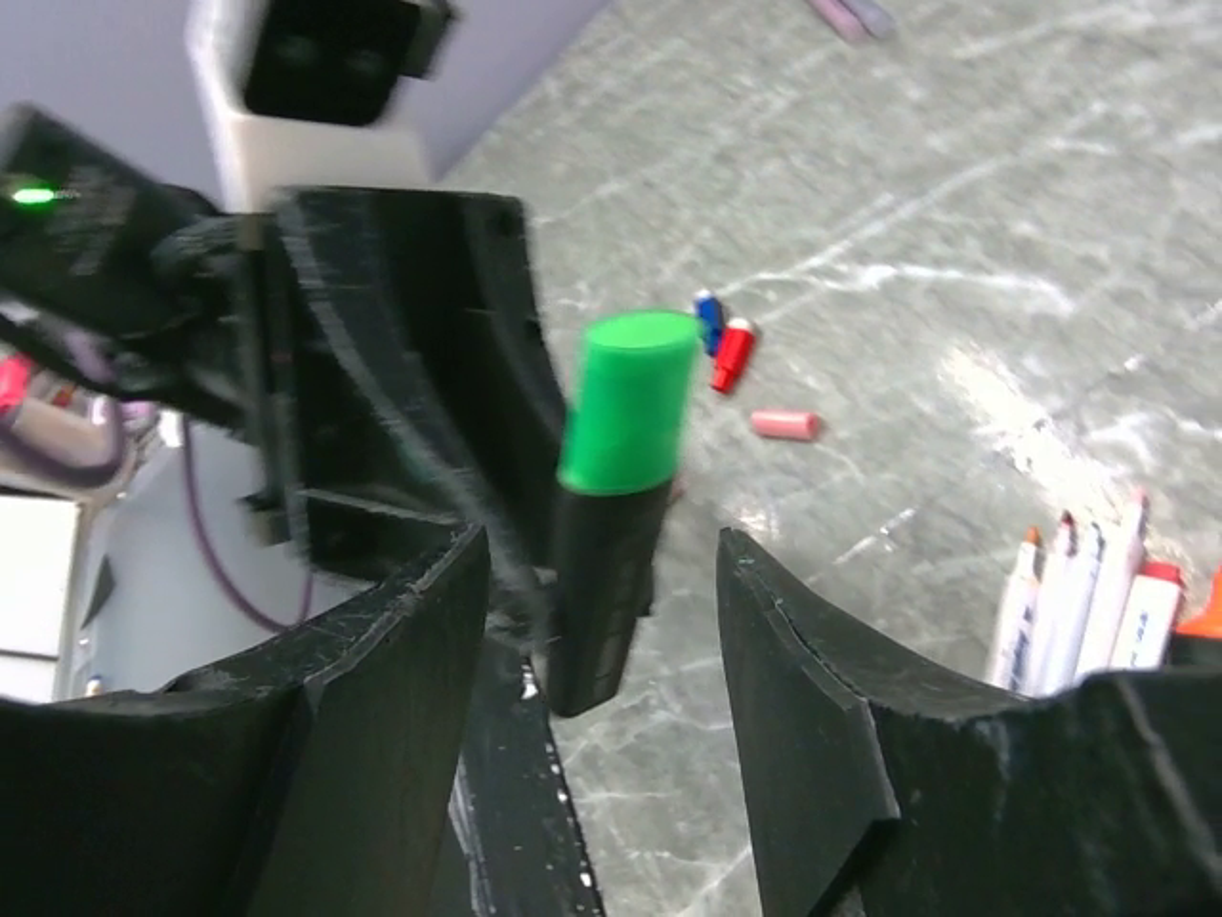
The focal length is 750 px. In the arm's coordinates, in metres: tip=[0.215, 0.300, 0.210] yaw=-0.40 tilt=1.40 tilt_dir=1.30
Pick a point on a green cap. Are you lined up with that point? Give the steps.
Green cap: pixel (625, 421)
Going straight down, the gripper lands at: (621, 558)
Offset right in the image ≈ 0.015 m
Offset up in the image ≈ 0.019 m
Image right, in the arm's axes = (cos(yaw), sin(yaw)) = (cos(-0.40), sin(-0.40)) = (0.921, -0.389)
Image up, in the arm's axes = (-sin(yaw), cos(yaw)) = (0.389, 0.921)
Move = offset right × image right + offset up × image up = 0.015 × (0.921, -0.389) + 0.019 × (0.389, 0.921) = (0.021, 0.012) m
Goal = tip + move = (0.215, 0.300) + (0.021, 0.012) = (0.236, 0.312) m
Distance to move = √(0.021² + 0.012²) = 0.024 m
Lined up (within 0.02 m)? 0.024 ≥ 0.02, so no
